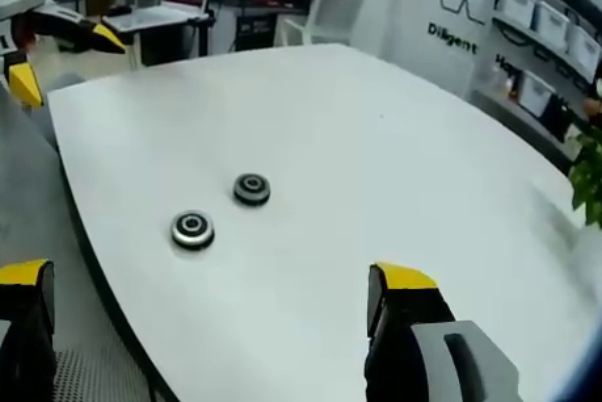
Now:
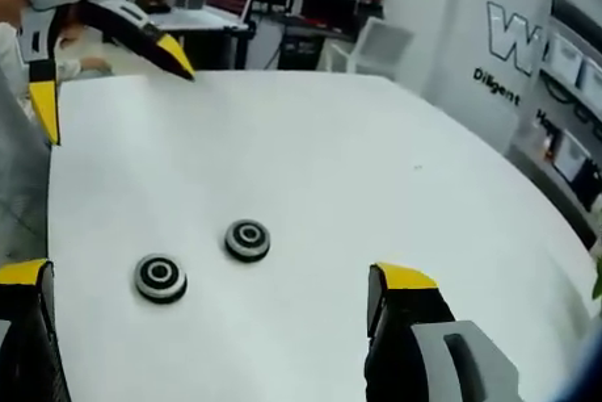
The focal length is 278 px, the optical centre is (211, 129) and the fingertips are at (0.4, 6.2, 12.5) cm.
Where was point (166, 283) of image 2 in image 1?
[198, 232]
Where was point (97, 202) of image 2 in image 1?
[117, 183]
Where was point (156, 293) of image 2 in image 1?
[192, 241]
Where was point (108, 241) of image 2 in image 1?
[137, 210]
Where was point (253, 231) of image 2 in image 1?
[255, 181]
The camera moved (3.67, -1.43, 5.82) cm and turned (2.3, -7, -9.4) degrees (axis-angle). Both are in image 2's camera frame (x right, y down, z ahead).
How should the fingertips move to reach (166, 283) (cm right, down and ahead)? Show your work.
Match in image 1: (198, 232)
Lens distortion: too large to triangulate
Depth: about 19.2 cm
Right of the camera: about -3.6 cm
Down from the camera: about 12.1 cm
Offset = (right, down, depth) - fingertips = (-3.6, 12.1, 19.2) - (0.4, 6.2, 12.5) = (-4.0, 5.9, 6.7) cm
Would closing now pinch that exact spot? no
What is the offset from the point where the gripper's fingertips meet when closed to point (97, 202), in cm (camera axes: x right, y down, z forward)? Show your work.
Match in image 1: (117, 183)
Lens distortion: too large to triangulate
Depth: about 27.6 cm
Right of the camera: about -12.3 cm
Down from the camera: about 8.0 cm
Offset = (right, down, depth) - fingertips = (-12.3, 8.0, 27.6) - (0.4, 6.2, 12.5) = (-12.7, 1.8, 15.1) cm
Would closing now pinch that exact spot? no
